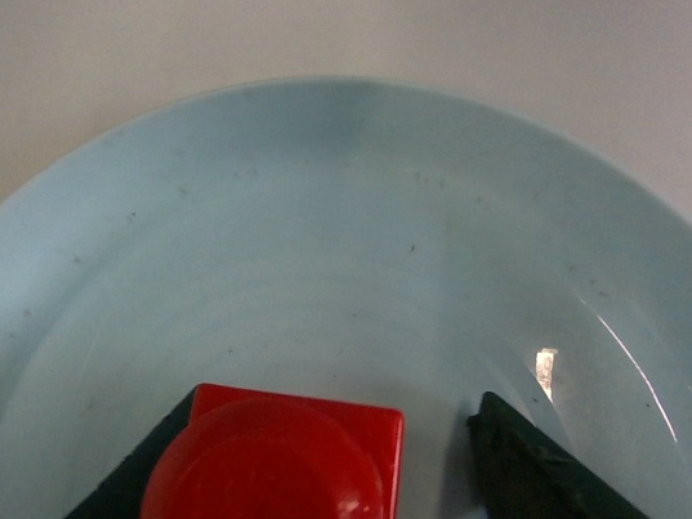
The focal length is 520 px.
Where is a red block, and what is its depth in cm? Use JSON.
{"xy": [275, 488], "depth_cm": 6.2}
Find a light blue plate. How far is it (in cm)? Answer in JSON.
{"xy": [346, 240], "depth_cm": 12.0}
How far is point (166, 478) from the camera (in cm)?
6.4
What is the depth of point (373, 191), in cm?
12.2
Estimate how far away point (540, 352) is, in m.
0.108
